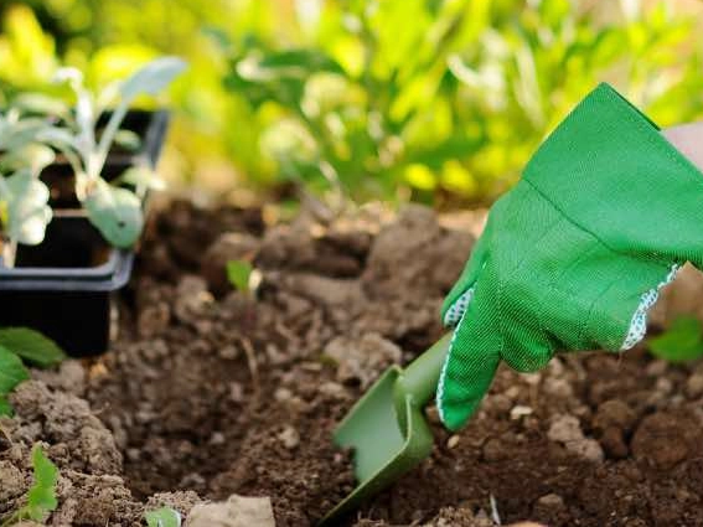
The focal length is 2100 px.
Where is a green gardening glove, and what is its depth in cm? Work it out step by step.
Location: (583, 248)
Opposite edges: (437, 392), (682, 156)
Size in pixels = √((682 − 437)² + (392 − 156)²) = 340 px
True size ≈ 19.4 cm
Distance from the camera = focal length × true size / size in pixels = 2100 × 19.4 / 340 = 119.8 cm
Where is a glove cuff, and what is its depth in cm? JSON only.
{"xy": [636, 187], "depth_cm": 119.0}
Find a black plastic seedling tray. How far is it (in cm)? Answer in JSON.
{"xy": [46, 269], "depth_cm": 135.8}
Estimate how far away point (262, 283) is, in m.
1.551
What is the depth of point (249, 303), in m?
1.516
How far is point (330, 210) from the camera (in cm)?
166.7
